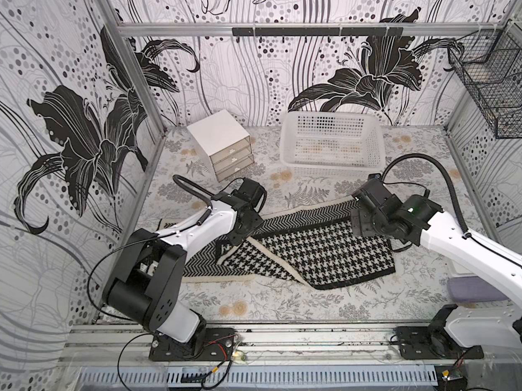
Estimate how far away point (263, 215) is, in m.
0.985
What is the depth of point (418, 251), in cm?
90.4
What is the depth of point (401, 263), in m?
0.884
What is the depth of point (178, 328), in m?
0.593
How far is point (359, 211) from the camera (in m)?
0.729
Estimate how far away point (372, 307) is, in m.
0.810
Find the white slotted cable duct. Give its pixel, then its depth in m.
(407, 374), 0.712 m
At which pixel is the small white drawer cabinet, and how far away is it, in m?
(227, 147), 0.998 m
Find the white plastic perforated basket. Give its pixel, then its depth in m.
(314, 144), 1.168 m
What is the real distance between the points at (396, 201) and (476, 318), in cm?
26.1
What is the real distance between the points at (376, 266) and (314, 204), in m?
0.270
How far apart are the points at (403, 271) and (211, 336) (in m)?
0.544
